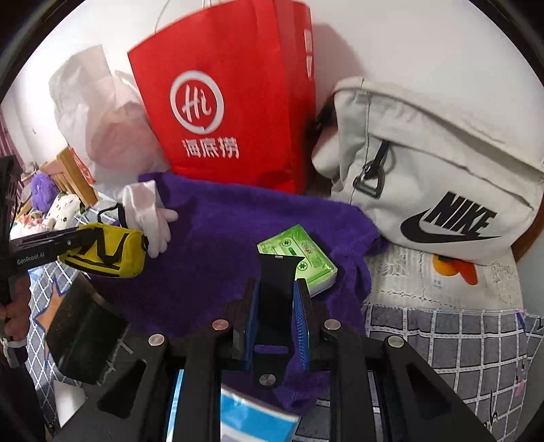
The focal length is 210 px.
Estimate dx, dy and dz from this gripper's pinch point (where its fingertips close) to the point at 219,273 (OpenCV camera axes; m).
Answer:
(-0.066, 0.011, 0.099)

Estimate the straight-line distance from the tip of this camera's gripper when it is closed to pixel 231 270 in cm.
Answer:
11.2

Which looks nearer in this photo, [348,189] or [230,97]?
[230,97]

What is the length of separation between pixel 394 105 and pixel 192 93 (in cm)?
21.9

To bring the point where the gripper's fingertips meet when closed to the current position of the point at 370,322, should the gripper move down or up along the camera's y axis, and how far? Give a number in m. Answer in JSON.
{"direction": "down", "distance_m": 0.052}

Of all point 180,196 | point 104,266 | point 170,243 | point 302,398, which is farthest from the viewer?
point 180,196

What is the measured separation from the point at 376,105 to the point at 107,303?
34.5 cm

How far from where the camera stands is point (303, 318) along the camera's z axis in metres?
0.083

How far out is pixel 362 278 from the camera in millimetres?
178

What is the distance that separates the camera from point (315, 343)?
0.227 ft

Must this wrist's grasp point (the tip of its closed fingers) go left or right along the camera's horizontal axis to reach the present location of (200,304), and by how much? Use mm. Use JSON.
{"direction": "left", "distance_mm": 82}

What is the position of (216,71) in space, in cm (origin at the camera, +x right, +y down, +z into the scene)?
(-6.3, -16.8, 16.6)

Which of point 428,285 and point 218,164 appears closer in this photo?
point 428,285

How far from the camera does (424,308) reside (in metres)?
0.173

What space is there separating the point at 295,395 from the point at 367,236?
15.5 cm

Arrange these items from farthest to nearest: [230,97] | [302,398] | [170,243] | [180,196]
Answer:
[180,196], [170,243], [230,97], [302,398]

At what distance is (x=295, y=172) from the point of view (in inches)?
9.90

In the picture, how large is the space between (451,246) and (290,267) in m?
0.207

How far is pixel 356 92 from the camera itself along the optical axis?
16.2 centimetres

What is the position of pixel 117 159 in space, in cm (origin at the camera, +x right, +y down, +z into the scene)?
(-26.9, -12.2, 26.3)

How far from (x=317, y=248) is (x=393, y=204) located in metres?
0.094

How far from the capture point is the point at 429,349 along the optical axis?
14.3cm

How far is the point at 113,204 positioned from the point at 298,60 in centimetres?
44.1

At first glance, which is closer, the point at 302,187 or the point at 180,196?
the point at 302,187

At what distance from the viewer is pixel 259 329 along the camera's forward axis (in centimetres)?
10.6

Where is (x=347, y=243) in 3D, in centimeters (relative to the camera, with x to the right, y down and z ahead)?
(7.0, 1.2, 19.8)

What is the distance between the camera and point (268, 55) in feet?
0.470
